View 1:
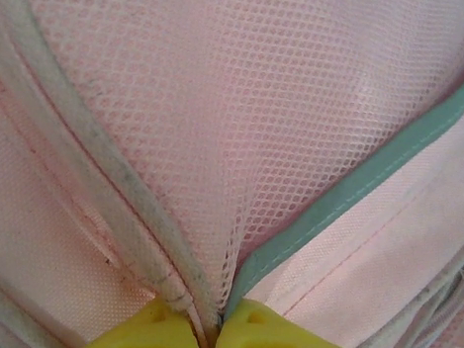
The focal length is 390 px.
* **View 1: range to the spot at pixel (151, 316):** 8 centimeters
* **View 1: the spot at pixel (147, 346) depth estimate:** 7 centimeters
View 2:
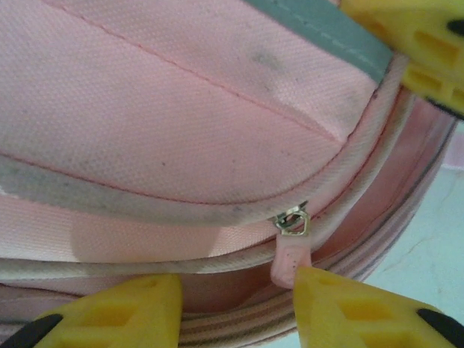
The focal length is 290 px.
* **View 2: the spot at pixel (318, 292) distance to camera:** 7 centimeters
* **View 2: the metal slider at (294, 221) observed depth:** 9 centimeters
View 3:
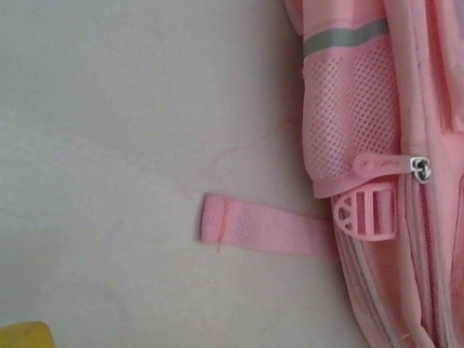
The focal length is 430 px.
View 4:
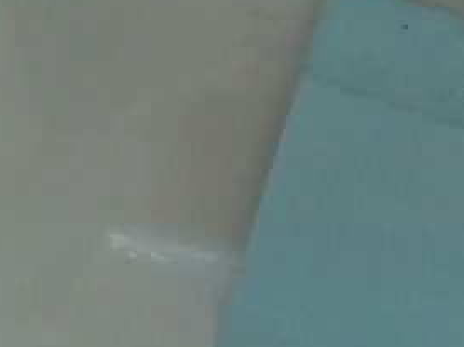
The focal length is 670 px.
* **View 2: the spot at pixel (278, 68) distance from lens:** 7 centimeters
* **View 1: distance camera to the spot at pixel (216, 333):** 8 centimeters
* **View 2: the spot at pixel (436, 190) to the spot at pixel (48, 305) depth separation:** 9 centimeters
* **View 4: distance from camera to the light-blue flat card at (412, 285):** 12 centimeters
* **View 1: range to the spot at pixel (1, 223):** 9 centimeters
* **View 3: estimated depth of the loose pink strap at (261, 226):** 25 centimeters
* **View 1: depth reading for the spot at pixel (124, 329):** 7 centimeters
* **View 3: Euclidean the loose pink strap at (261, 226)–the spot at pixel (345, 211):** 5 centimeters
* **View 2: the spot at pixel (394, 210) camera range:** 12 centimeters
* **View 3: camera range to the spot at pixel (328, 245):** 28 centimeters
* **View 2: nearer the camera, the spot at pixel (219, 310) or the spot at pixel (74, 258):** The spot at pixel (74, 258)
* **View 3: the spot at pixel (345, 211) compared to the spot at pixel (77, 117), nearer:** The spot at pixel (77, 117)
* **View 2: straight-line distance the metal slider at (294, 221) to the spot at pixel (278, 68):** 4 centimeters
